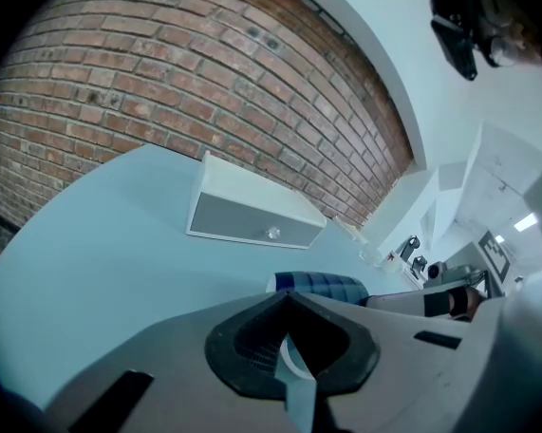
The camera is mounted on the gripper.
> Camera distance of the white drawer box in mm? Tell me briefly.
The camera is 203 millimeters from the white drawer box.
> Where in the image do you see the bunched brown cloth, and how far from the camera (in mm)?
I can't spot any bunched brown cloth.
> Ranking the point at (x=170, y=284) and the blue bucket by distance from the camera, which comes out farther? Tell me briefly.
I can't find the blue bucket in this picture.
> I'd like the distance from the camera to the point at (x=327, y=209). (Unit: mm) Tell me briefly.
Estimated at 729 millimeters.
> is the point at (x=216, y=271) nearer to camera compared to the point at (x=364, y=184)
Yes
